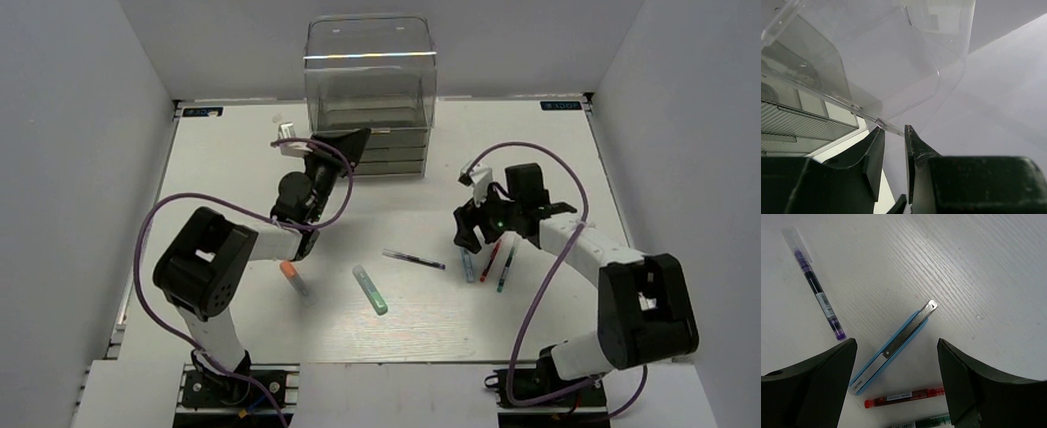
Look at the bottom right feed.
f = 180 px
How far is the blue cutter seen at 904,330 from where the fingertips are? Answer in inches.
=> 1.9 in
